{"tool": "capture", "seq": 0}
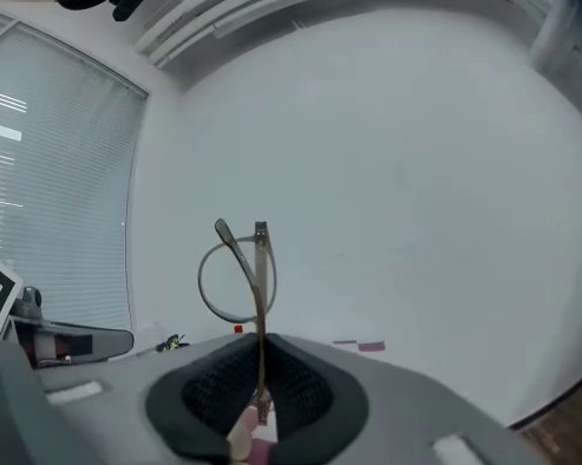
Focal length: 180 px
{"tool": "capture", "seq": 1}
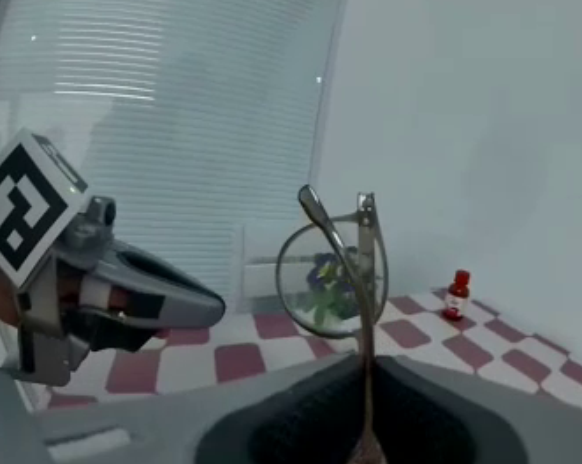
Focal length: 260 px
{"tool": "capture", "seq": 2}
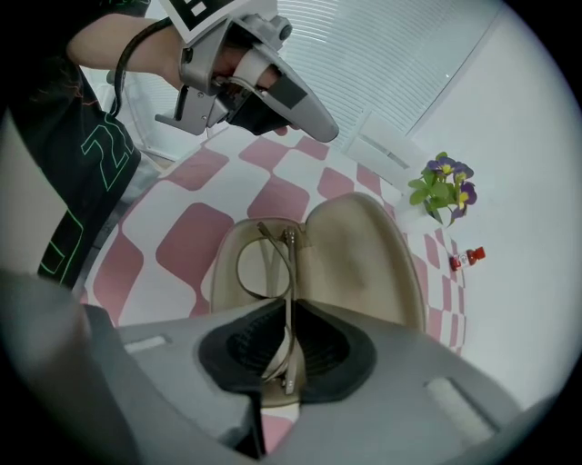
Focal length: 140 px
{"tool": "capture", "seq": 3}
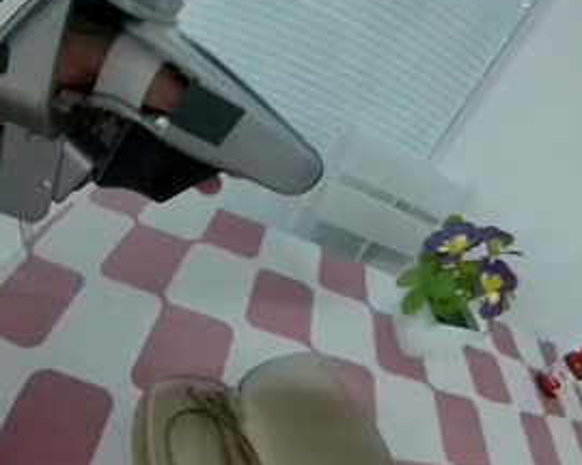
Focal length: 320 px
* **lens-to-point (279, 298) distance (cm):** 31.5
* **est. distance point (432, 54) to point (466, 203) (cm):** 35.6
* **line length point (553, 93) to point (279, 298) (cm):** 76.3
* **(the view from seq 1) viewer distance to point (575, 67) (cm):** 27.0
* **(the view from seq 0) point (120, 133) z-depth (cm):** 65.3
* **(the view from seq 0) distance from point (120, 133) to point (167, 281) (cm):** 89.8
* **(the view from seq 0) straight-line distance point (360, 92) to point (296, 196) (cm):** 56.8
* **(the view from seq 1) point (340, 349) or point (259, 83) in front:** point (340, 349)
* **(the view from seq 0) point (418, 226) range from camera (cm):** 56.9
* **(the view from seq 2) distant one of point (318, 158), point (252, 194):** point (318, 158)
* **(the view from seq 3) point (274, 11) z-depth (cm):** 64.6
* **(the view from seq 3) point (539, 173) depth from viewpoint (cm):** 69.6
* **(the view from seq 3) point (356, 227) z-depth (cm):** 81.6
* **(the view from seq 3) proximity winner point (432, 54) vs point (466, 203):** point (432, 54)
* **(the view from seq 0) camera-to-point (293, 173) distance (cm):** 73.2
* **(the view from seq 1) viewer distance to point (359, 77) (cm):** 79.3
